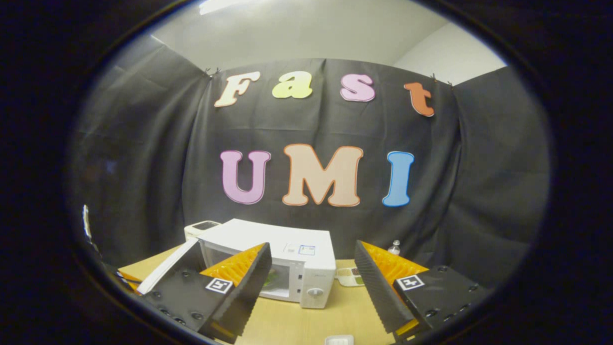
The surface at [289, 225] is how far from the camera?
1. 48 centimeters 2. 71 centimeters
2.
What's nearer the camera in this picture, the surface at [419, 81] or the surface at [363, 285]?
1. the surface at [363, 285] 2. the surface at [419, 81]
1.
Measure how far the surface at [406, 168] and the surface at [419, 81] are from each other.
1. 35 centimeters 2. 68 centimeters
2.
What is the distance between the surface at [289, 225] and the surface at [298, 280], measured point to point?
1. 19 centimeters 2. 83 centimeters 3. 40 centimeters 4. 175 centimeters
3.
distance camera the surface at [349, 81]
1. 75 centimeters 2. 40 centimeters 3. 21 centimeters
1.
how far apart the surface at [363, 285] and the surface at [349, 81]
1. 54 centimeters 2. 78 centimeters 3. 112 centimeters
3.
